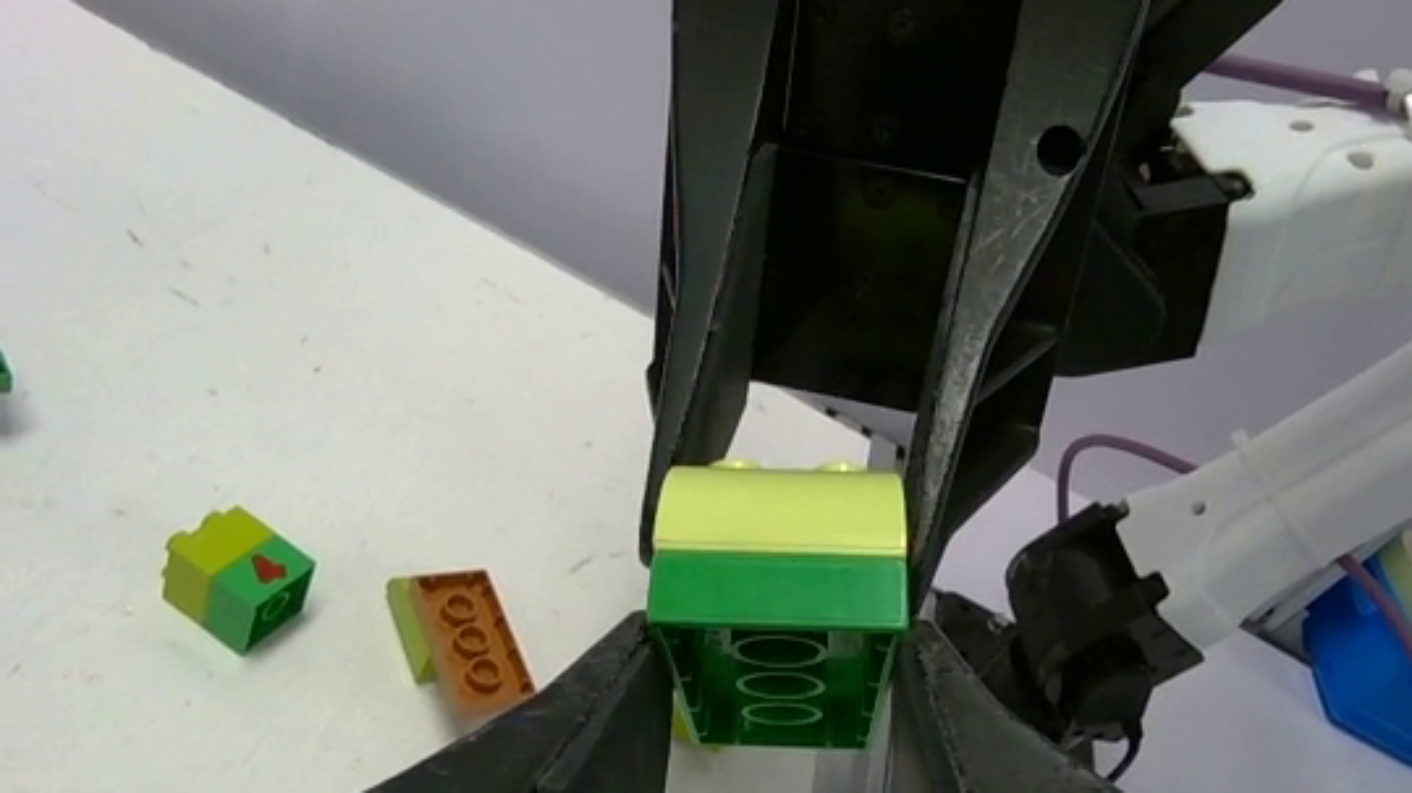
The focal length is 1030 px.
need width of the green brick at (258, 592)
Around 44 mm across.
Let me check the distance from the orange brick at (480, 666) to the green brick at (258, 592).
Approximately 85 mm.
